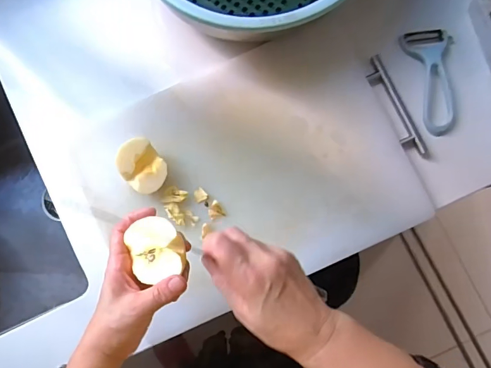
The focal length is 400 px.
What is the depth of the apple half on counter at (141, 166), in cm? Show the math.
Edge pixels: (123, 143), (159, 189)
Actual size ≈ 7.3 cm
Apparent size = √((159 - 123)² + (189 - 143)²) = 58 px
Distance from the camera = focal length · actual size / apparent size = 400 · 7.3 / 58 = 50.3 cm
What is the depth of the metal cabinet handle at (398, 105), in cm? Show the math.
Edge pixels: (372, 56), (425, 158)
Actual size ≈ 15.2 cm
Apparent size = √((425 - 372)² + (158 - 56)²) = 115 px
Distance from the camera = focal length · actual size / apparent size = 400 · 15.2 / 115 = 52.9 cm
